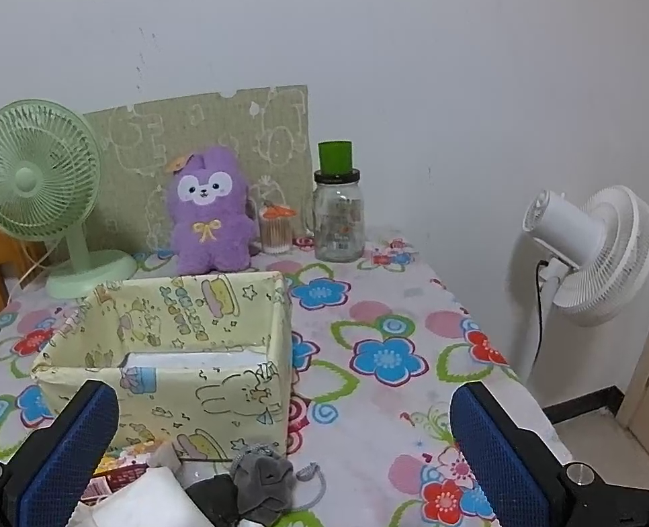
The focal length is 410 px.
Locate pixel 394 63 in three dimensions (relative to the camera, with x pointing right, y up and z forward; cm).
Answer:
(13.3, 36.3, 68.6)

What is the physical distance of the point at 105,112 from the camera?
64.4 centimetres

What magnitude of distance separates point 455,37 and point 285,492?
776mm

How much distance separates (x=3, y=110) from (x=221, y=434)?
519 mm

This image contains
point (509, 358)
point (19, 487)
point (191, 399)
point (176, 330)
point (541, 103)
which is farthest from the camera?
point (509, 358)

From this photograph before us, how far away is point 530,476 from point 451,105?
0.771m

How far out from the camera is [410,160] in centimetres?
76.0

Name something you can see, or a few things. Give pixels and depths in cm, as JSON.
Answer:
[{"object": "white floor fan", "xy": [588, 252], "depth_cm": 66.4}]

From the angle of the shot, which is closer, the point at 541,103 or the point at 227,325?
the point at 227,325

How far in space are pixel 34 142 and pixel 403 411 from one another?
560mm

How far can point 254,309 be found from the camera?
15.83 inches

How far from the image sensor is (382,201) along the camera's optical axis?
0.782m

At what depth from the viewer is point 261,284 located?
39.5 cm

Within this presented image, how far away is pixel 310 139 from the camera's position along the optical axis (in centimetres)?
72.4

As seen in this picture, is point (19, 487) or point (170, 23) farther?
point (170, 23)

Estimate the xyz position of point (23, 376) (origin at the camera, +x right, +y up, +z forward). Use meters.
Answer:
(-0.355, -0.137, 0.385)

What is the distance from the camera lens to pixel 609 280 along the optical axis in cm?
60.2

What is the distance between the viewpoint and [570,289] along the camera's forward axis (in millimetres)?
697
